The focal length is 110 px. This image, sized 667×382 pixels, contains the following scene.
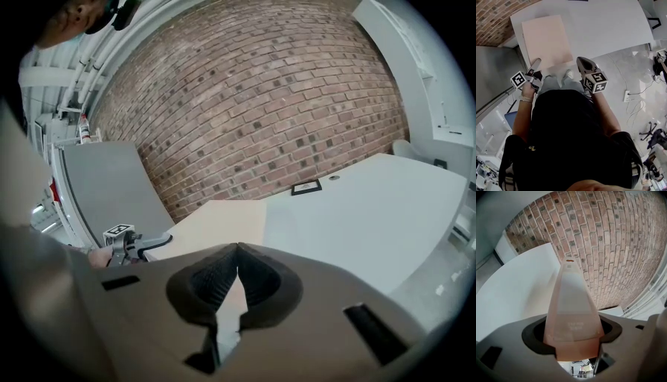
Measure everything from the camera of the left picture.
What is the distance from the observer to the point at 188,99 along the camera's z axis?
0.55 m

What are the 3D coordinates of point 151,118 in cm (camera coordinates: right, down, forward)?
(-62.6, -51.2, 61.7)

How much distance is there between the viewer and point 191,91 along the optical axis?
533 mm

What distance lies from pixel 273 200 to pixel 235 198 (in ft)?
0.80

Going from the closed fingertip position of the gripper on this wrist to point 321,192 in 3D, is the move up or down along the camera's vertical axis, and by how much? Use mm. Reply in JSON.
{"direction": "up", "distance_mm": 42}

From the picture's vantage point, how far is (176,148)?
0.67 metres

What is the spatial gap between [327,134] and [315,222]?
20.78 inches

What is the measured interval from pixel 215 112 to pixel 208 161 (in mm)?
291

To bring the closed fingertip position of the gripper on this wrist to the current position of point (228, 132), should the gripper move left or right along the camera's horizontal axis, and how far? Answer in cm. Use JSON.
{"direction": "left", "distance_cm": 4.8}

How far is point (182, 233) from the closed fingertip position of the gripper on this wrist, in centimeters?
20.2

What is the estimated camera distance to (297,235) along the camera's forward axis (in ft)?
1.09

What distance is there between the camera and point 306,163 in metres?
0.59

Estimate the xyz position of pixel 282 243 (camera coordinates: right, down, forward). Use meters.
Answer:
(0.147, 0.175, 0.338)

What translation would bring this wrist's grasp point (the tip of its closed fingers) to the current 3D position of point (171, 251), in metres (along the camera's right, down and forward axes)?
(-0.126, 0.071, 0.084)

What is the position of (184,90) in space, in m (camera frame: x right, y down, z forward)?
(-0.333, -0.628, 0.532)

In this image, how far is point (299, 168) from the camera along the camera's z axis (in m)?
0.61

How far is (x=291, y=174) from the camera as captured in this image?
62.6cm

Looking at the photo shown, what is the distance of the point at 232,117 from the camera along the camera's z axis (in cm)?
56.6

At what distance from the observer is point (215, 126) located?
1.949 ft

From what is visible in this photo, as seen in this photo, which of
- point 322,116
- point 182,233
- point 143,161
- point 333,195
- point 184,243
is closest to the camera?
point 184,243

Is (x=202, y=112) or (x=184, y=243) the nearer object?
(x=184, y=243)

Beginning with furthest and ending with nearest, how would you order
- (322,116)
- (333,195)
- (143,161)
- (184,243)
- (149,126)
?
(143,161), (149,126), (322,116), (333,195), (184,243)

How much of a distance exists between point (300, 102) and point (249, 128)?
1.099ft

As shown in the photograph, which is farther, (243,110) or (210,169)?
(210,169)

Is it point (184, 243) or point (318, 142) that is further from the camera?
point (318, 142)

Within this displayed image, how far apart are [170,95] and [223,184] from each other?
2.320 feet

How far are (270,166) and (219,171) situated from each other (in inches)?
11.97
